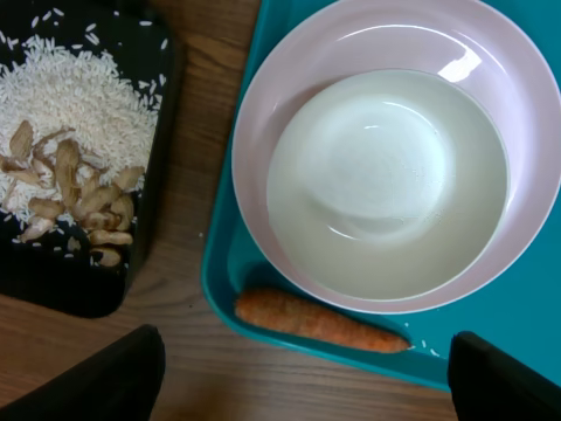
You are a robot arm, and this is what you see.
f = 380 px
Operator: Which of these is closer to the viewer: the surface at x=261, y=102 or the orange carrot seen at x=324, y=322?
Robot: Looks like the surface at x=261, y=102.
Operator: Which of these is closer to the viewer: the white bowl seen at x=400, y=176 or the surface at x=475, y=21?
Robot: Looks like the surface at x=475, y=21.
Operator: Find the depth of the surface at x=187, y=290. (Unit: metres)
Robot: That's 0.276 metres.
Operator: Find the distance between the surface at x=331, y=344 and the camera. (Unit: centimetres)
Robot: 26.2 centimetres, roughly.
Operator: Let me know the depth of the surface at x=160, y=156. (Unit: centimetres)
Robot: Around 24.1 centimetres.
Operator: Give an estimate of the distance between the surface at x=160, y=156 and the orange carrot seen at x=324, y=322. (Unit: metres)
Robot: Straight line: 0.148 metres.
